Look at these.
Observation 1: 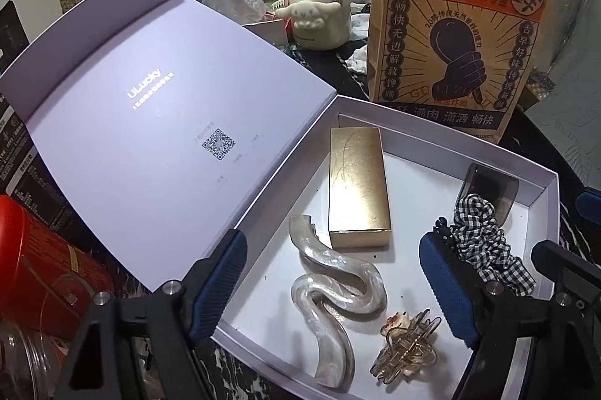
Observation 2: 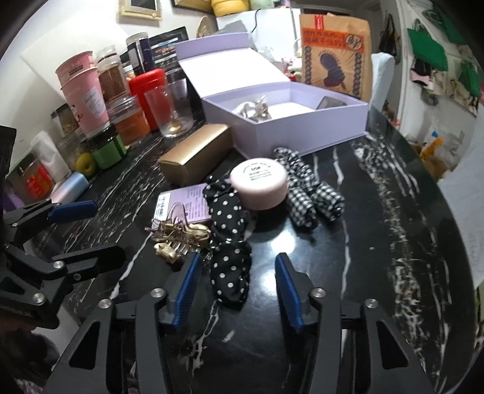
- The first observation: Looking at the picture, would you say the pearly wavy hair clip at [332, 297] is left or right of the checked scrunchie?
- Left.
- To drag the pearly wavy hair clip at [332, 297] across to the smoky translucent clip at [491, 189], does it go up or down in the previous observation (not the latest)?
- Up.
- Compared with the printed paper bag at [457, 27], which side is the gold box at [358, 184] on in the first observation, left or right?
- Left.
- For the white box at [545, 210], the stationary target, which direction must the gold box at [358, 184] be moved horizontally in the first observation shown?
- Right.
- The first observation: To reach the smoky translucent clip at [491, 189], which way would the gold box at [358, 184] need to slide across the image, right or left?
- Right.
